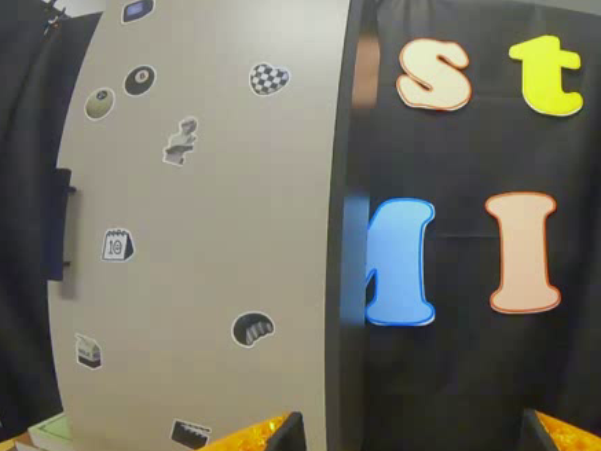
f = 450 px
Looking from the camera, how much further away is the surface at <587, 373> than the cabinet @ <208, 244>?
The surface at <587, 373> is farther by 35.3 cm.

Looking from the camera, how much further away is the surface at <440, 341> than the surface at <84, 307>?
The surface at <440, 341> is farther by 49.7 cm.

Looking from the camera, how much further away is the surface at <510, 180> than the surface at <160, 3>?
The surface at <510, 180> is farther by 50.8 cm.

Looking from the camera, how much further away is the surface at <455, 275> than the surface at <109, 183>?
The surface at <455, 275> is farther by 49.9 cm.

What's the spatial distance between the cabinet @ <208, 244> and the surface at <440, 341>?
My estimate is 73.7 cm.

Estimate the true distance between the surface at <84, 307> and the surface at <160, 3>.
The distance is about 47.0 cm.

